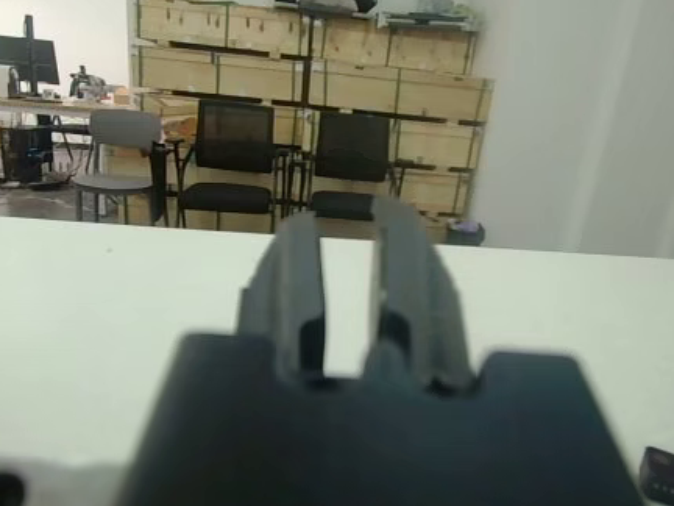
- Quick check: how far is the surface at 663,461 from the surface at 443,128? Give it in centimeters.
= 266.8
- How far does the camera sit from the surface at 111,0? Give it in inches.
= 128.1
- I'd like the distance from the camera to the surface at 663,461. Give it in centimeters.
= 24.3
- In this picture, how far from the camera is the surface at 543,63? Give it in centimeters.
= 252.0
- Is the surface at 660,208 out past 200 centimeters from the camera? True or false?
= True.
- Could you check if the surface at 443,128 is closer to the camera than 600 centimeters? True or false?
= True.
